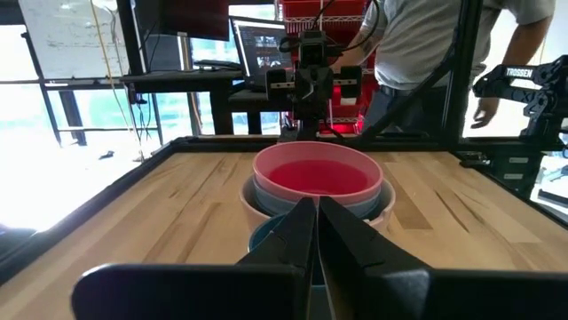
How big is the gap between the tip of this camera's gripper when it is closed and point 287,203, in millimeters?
172

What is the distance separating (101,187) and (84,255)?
8.10 inches

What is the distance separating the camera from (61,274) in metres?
0.346

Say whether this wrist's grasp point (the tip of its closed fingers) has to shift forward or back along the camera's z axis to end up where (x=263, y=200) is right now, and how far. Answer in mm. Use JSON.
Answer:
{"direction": "forward", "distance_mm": 193}

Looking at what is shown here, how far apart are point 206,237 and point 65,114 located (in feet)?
11.921

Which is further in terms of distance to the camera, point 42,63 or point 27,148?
point 27,148

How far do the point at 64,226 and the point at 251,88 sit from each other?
2.793 ft

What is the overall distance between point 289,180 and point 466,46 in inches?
22.95

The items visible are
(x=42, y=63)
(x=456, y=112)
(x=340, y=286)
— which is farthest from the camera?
(x=42, y=63)

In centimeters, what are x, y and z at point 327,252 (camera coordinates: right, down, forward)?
(1.2, 2.6, 8.4)

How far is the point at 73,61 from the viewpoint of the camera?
287.4 centimetres

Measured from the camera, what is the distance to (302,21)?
1963 mm

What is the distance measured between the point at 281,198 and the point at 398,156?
0.512 m

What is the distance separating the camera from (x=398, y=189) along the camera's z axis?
53.6 cm

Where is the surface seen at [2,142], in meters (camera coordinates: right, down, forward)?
(-3.111, -0.222, 3.115)

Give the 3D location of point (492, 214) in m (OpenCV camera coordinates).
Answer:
(0.323, 0.081, 0.447)

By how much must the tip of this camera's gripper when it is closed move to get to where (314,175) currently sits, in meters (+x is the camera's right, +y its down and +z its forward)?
(0.029, -0.001, 0.295)

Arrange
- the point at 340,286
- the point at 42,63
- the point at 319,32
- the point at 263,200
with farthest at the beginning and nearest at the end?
the point at 42,63
the point at 319,32
the point at 263,200
the point at 340,286

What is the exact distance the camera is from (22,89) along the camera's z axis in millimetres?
2987

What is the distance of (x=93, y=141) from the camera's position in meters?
3.267

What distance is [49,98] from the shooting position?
304.5 centimetres

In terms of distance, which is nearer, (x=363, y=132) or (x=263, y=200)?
(x=263, y=200)

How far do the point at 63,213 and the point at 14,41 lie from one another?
3551 millimetres

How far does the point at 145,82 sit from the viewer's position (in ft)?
3.542

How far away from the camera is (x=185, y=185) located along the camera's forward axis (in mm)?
579

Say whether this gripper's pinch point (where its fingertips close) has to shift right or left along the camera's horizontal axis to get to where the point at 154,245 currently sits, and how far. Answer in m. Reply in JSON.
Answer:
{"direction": "left", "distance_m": 0.191}
